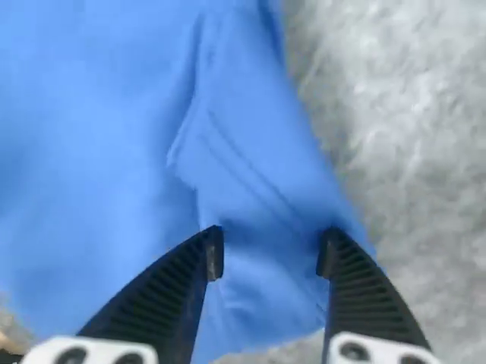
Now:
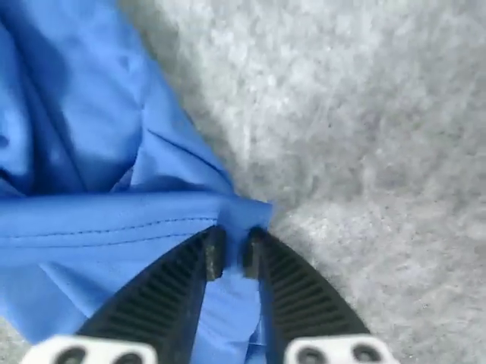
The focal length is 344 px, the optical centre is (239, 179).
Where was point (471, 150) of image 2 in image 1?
out of view
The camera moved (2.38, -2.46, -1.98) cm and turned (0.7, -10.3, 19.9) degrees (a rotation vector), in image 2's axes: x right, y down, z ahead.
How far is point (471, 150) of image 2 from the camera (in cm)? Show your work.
Same point in image 1: out of view, so can't triangulate
Estimated depth ≈ 12.6 cm
